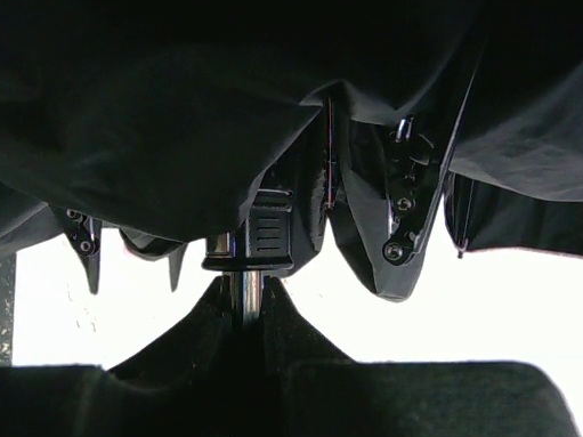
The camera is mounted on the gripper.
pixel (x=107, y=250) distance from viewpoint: 67cm
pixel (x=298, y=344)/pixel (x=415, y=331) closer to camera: Pixel (x=298, y=344)
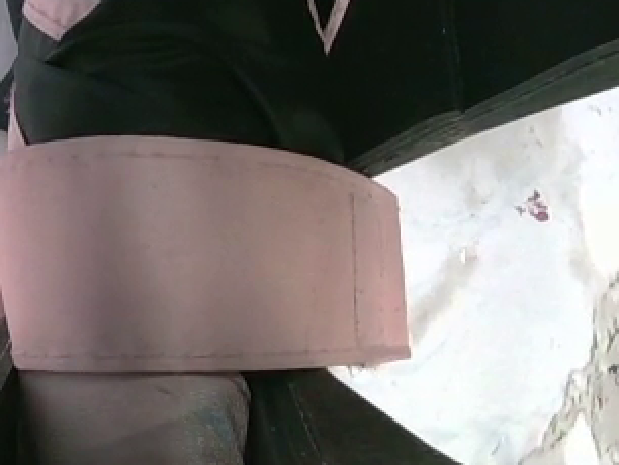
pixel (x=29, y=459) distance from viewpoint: 10cm
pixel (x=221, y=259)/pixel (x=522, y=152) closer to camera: Pixel (x=221, y=259)
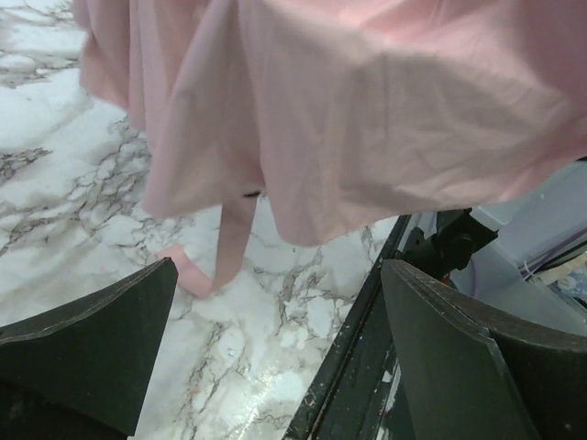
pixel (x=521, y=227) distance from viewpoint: 77cm
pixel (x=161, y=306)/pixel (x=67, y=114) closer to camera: Pixel (x=161, y=306)
